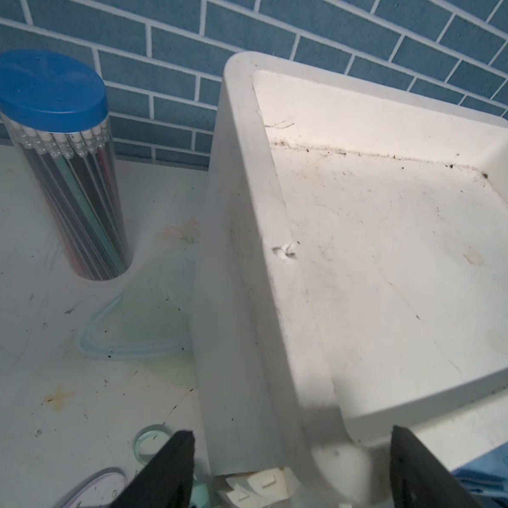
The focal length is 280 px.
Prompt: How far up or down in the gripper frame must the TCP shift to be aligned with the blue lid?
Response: Up: 10.4 centimeters

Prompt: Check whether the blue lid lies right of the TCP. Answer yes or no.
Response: No

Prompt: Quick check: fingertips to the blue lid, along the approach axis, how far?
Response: 16.3 centimeters

